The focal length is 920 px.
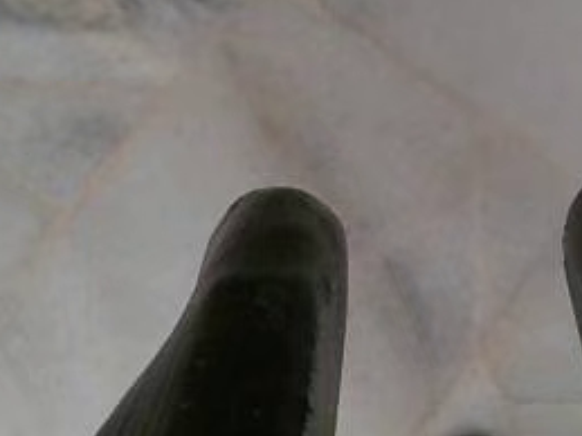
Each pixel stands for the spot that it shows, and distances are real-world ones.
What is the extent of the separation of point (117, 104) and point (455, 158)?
0.255m

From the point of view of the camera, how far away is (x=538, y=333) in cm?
64.6

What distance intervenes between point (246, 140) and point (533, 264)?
230 millimetres

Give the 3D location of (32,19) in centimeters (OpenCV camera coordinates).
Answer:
(-19.4, -15.1, 72.0)

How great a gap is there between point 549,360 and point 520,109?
185 millimetres

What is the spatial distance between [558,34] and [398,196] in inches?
6.75

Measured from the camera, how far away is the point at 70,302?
692mm

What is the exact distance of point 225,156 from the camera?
689 mm

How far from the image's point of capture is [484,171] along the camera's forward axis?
0.663 metres

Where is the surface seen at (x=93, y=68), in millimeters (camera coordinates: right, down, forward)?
(-147, -112, 709)

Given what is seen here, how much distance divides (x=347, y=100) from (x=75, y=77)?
20.6cm

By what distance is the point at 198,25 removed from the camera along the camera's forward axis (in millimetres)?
702

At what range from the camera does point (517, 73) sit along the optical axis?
0.668 meters

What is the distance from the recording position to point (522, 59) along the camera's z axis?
0.668m

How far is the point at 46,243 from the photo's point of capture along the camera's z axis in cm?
70.0

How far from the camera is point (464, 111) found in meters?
0.670

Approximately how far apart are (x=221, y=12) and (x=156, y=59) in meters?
0.061

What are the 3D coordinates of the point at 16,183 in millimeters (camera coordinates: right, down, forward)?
(-201, -26, 708)
